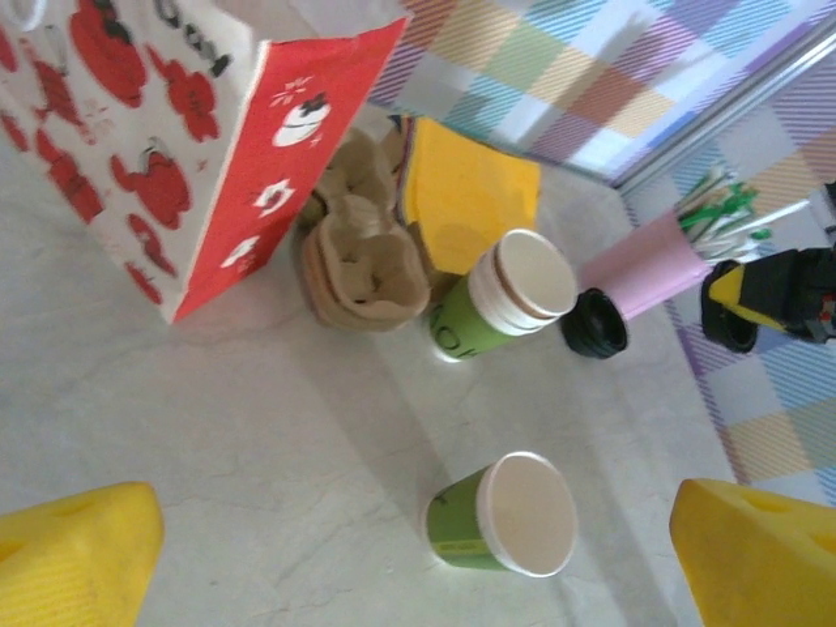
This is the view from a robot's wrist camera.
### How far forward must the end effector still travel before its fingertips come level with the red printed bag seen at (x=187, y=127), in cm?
About 20.9 cm, forward only.

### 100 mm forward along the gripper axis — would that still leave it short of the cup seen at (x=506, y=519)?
yes

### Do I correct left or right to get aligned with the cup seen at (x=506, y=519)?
Pretty sure it's right.

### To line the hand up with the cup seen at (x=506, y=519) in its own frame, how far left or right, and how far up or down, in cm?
The gripper should go 7.8 cm to the right and 26.1 cm down.

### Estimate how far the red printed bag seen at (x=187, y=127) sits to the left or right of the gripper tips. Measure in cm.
From here, 11.5 cm to the left.

